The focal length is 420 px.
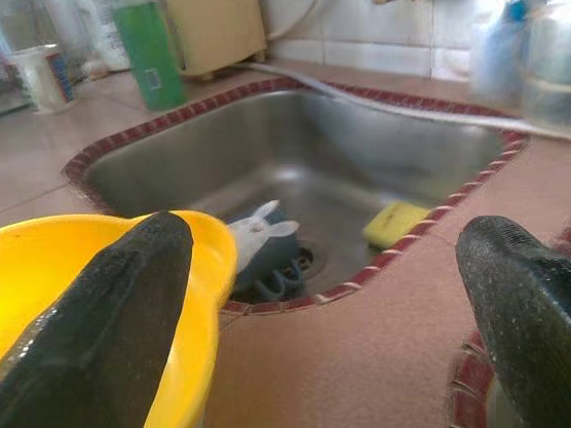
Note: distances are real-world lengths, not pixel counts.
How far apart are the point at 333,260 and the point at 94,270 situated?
45.2 cm

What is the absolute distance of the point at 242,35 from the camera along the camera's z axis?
66.6cm

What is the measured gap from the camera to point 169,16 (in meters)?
0.58

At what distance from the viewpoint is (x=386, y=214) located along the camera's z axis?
0.51 metres

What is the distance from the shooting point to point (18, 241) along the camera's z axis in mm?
163

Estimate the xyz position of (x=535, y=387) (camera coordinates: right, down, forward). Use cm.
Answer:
(4.2, 2.9, 6.8)

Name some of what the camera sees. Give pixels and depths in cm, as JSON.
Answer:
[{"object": "bowl", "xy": [31, 287], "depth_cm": 16.5}]

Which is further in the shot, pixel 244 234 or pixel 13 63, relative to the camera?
pixel 13 63

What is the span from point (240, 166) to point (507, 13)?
40.7 centimetres

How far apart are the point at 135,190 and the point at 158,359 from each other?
1.649ft

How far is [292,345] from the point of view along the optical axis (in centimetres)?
20.8

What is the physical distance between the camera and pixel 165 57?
0.56 meters

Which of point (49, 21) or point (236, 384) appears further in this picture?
point (49, 21)

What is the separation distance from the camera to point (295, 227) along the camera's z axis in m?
0.48

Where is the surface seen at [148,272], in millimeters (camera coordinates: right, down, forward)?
(-24, 10, 75)

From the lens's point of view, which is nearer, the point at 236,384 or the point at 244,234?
the point at 236,384

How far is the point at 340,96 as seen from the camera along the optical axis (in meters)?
0.52

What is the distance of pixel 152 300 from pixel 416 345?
0.503 ft
